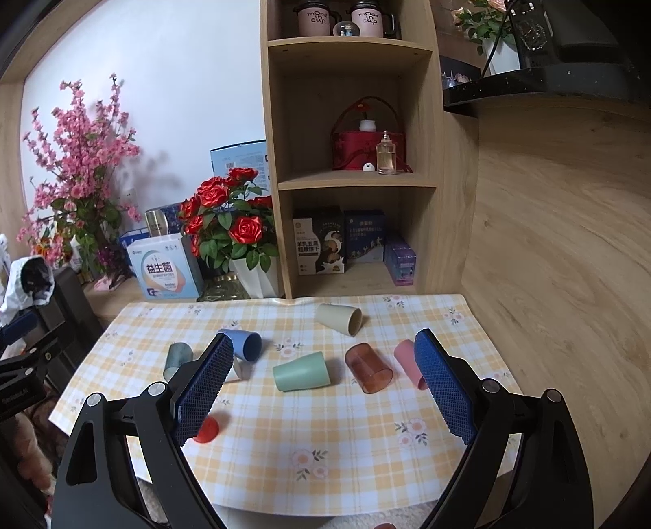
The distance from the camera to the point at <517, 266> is 436 millimeters.
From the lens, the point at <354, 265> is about 990 millimeters away.
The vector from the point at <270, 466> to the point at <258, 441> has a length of 57 millimeters.
